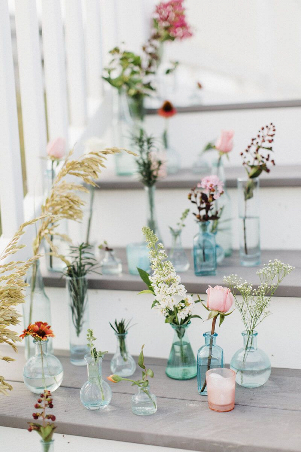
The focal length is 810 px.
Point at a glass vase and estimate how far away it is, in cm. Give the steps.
Location: (35, 305)
Endpoints: (32, 355), (35, 261)
Span in pixels = √((35 - 32)² + (355 - 261)²) = 94 px
True span ≈ 16.4 cm
Distance from the camera = focal length × true span / span in pixels = 810 × 16.4 / 94 = 141.3 cm
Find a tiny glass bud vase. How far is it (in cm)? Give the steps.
Location: (78, 318)
Endpoints: (78, 278), (79, 364)
Span in pixels = √((79 - 78)² + (364 - 278)²) = 86 px
True span ≈ 15.1 cm
Distance from the camera = focal length × true span / span in pixels = 810 × 15.1 / 86 = 142.2 cm
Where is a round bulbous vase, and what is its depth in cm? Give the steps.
Location: (251, 363)
Endpoints: (246, 331), (253, 387)
Span in pixels = √((253 - 246)² + (387 - 331)²) = 56 px
True span ≈ 9.1 cm
Distance from the camera = focal length × true span / span in pixels = 810 × 9.1 / 56 = 131.6 cm
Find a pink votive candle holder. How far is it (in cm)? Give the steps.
Location: (220, 388)
Endpoints: (219, 367), (222, 411)
Span in pixels = √((222 - 219)² + (411 - 367)²) = 44 px
True span ≈ 6.6 cm
Distance from the camera = focal length × true span / span in pixels = 810 × 6.6 / 44 = 121.5 cm
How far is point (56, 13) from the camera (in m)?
1.611
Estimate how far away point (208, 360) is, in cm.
127.6
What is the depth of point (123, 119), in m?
1.796
